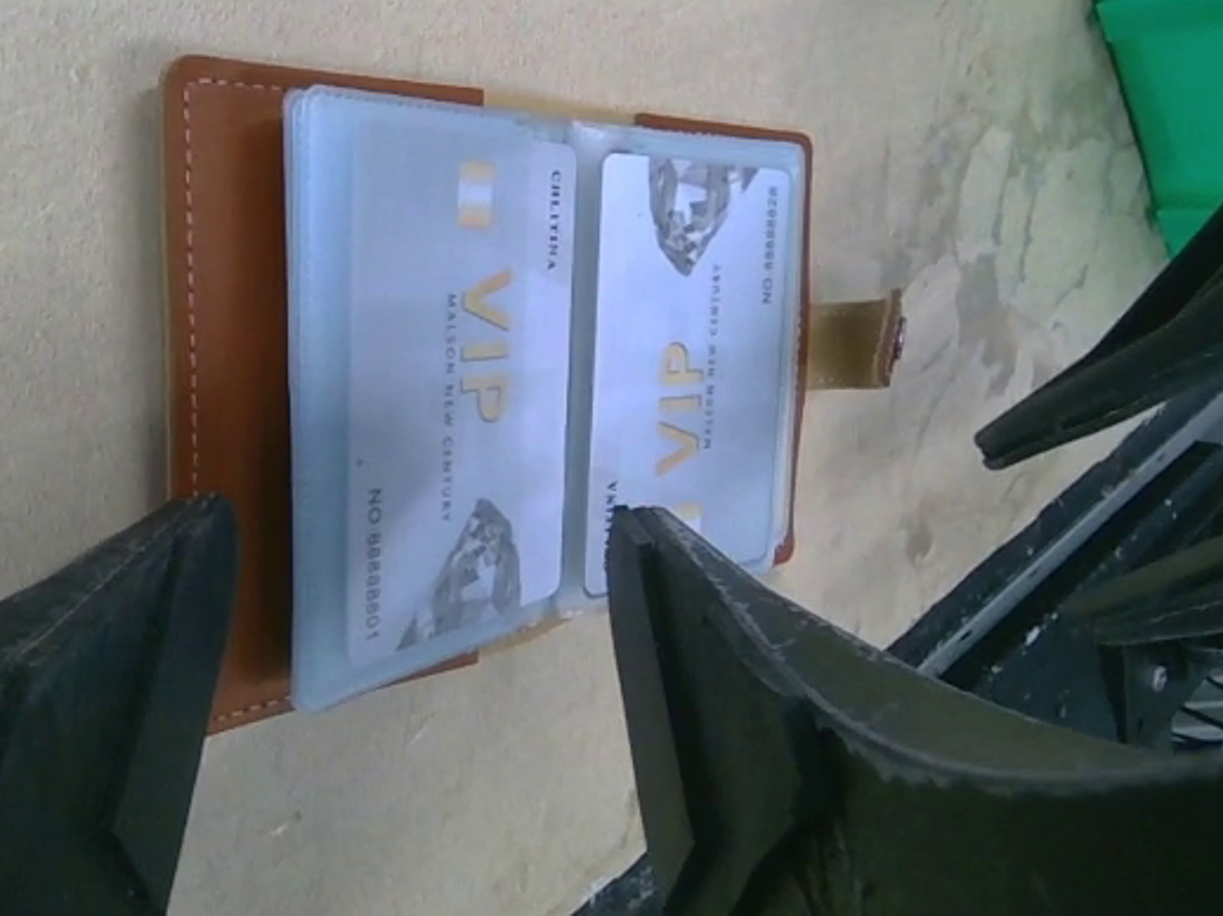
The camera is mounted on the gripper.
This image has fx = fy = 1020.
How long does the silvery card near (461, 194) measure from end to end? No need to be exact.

Maybe 0.08 metres.

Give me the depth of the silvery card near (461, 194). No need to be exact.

The camera is 0.17 metres from the silvery card near (461, 194).

